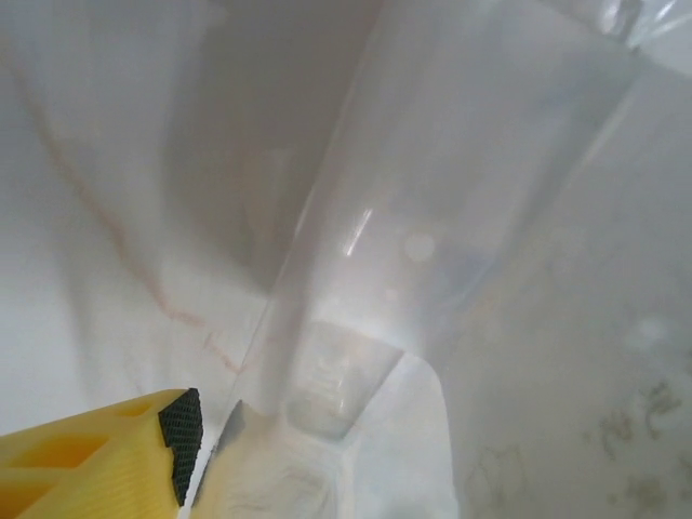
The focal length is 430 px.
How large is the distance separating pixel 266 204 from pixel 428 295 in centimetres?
4.5

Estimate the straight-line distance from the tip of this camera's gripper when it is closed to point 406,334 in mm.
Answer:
29

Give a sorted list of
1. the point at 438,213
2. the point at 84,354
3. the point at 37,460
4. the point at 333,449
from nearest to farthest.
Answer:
the point at 37,460 → the point at 438,213 → the point at 84,354 → the point at 333,449

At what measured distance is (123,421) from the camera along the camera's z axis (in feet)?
0.243

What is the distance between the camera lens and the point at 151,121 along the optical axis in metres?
0.078

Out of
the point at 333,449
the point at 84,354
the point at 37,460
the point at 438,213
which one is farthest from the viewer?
the point at 333,449

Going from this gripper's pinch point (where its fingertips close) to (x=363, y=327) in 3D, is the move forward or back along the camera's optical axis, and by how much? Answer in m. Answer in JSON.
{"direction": "forward", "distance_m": 0.019}

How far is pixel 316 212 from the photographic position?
0.090 metres

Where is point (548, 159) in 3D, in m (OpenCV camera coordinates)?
(0.040, -0.019, 0.082)

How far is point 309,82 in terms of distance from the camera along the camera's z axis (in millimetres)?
73

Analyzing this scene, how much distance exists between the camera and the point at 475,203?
88 millimetres

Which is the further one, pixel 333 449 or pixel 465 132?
pixel 333 449

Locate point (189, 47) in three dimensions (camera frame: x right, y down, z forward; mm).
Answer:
(-26, -35, 70)

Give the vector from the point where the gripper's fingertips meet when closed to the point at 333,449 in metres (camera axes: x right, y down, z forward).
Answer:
(-0.005, 0.031, 0.049)

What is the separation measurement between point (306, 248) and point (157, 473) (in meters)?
0.052

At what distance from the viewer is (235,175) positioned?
3.35 inches

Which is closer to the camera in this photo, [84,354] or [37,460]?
[37,460]

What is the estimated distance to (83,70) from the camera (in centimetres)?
7.2

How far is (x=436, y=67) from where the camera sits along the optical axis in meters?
0.071

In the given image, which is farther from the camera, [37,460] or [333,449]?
[333,449]

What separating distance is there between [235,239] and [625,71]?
3.18 inches

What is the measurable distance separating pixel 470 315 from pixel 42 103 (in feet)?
0.335

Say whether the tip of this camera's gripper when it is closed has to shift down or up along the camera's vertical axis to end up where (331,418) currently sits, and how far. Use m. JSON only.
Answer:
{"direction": "down", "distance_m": 0.019}

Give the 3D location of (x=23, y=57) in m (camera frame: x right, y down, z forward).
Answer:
(-0.054, -0.034, 0.071)

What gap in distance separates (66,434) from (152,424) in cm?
1.4

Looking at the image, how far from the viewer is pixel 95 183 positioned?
8.7 cm

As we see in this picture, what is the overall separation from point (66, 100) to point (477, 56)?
7.3 centimetres
